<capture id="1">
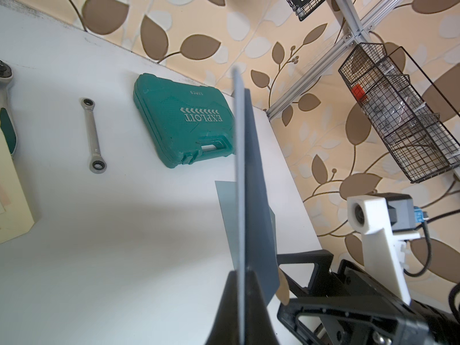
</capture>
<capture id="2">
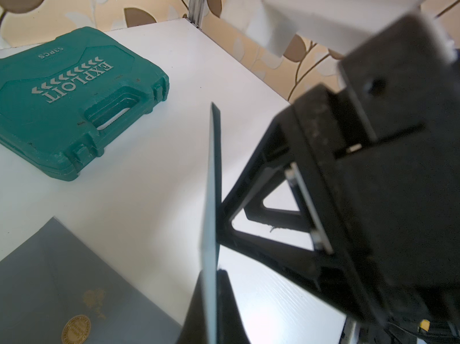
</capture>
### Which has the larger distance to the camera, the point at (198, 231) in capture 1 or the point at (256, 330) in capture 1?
the point at (198, 231) in capture 1

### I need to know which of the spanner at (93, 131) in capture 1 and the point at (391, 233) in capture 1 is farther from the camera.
the spanner at (93, 131) in capture 1

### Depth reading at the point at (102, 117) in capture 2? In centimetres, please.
about 29.1 cm

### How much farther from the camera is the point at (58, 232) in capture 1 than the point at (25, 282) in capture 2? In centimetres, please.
7.5 cm

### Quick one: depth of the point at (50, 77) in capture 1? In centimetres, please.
about 34.7 cm

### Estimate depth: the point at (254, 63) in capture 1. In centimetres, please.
about 65.4 cm

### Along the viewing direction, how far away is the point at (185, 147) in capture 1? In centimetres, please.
about 38.8 cm

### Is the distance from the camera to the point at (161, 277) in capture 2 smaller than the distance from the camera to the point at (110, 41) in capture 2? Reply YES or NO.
YES

